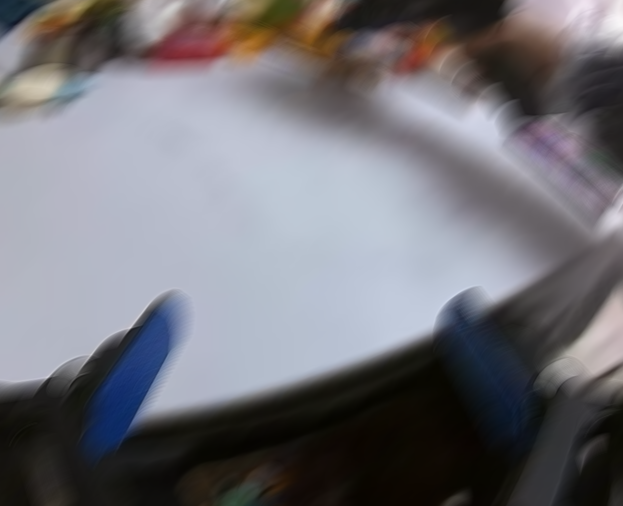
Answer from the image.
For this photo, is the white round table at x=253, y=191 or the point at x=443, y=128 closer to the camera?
Between the white round table at x=253, y=191 and the point at x=443, y=128, the one closer to the camera is the white round table at x=253, y=191.
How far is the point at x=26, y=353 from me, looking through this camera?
The range from the camera to the point at x=26, y=353 is 11.5 cm.
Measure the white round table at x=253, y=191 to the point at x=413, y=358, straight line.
Going straight from the white round table at x=253, y=191 to the point at x=413, y=358 covers 13.6 cm.
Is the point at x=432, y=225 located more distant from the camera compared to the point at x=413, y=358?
yep
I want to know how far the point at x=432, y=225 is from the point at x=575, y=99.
The distance of the point at x=432, y=225 from the point at x=575, y=99 is about 16.0 cm.
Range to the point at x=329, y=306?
Looking through the camera, the point at x=329, y=306 is about 17.3 cm away.
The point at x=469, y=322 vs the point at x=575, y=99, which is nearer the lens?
Of the point at x=469, y=322 and the point at x=575, y=99, nearest the camera position is the point at x=469, y=322.
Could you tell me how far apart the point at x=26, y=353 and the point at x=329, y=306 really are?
The Euclidean distance from the point at x=26, y=353 to the point at x=329, y=306 measures 14.5 cm.
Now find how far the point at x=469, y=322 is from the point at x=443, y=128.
The real-world distance between the point at x=443, y=128 and the point at x=469, y=322 is approximately 30.5 cm.
